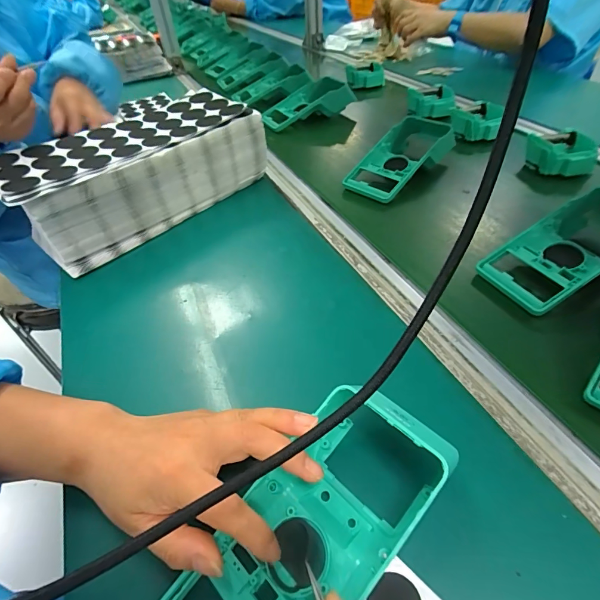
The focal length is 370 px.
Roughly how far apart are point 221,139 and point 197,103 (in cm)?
9.3

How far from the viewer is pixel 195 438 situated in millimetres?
222

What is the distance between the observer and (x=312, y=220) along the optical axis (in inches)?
18.92

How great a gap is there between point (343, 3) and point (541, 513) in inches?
82.72

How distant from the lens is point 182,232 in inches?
19.07

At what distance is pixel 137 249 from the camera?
1.503 ft

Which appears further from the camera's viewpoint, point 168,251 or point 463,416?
point 168,251

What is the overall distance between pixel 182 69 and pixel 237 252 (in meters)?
0.904

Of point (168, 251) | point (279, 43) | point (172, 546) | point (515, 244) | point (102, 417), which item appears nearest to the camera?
point (172, 546)

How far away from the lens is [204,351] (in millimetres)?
337

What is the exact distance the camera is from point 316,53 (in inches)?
45.29

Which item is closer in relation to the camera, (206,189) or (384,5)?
(206,189)

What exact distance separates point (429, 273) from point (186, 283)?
0.273 meters

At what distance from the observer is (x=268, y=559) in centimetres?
20.7

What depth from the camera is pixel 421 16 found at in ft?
2.994

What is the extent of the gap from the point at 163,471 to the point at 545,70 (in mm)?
1184

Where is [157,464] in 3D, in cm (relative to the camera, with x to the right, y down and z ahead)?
(-8.2, 9.4, 21.2)

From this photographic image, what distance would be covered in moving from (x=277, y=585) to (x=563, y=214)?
43.2cm

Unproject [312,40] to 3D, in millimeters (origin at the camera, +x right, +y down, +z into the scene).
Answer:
(39, -835, 1184)

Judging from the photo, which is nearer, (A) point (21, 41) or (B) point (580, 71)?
(A) point (21, 41)

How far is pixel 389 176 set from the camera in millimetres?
530

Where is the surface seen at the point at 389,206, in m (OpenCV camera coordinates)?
(0.123, -0.128, 0.504)

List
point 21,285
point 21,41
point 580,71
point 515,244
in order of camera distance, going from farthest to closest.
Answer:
point 580,71
point 21,285
point 21,41
point 515,244
